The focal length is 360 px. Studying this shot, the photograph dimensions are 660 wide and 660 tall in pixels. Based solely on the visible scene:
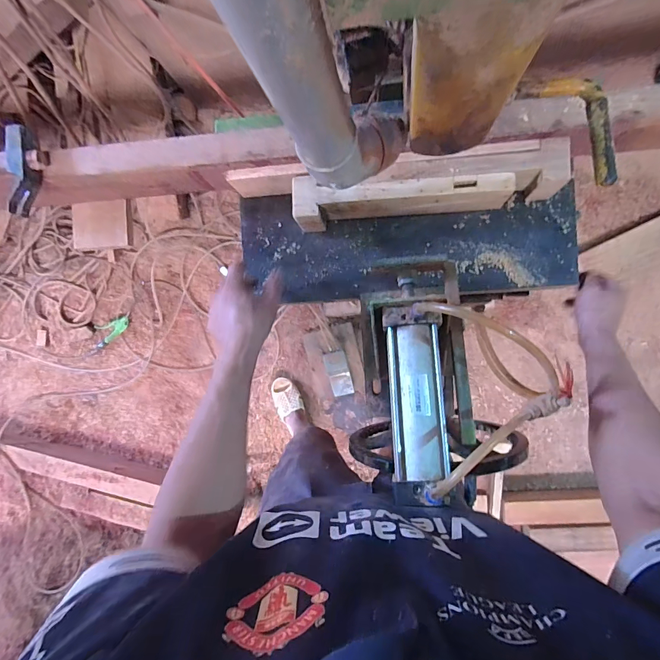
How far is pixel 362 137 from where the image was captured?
0.295 metres

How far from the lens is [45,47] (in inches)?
35.53

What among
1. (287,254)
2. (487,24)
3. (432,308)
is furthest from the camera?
(287,254)

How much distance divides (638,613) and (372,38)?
45.6cm

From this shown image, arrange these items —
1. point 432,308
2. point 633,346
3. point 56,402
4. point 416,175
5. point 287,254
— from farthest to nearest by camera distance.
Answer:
point 56,402 > point 633,346 > point 287,254 > point 416,175 > point 432,308

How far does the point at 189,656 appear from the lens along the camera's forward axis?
0.184 m

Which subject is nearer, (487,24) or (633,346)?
(487,24)

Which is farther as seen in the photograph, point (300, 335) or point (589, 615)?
point (300, 335)

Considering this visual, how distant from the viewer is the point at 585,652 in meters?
0.191

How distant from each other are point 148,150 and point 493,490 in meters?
1.309

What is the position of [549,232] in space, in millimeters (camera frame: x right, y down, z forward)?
(340, -150, 548)

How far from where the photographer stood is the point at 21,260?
146.0 centimetres

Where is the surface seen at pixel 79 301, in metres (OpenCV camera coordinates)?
(-0.939, -0.104, 1.447)

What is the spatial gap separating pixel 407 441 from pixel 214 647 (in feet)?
0.941

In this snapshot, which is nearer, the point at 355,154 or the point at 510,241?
the point at 355,154

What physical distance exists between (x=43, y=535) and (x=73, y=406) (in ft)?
1.651

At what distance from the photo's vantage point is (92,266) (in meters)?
1.409

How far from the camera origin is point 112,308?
144.3cm

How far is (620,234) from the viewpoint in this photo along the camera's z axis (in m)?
1.160

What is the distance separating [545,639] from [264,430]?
121.6cm

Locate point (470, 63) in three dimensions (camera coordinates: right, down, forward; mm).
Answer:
(83, -154, 213)

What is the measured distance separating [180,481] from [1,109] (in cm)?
137.5

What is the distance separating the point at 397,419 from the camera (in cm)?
44.2
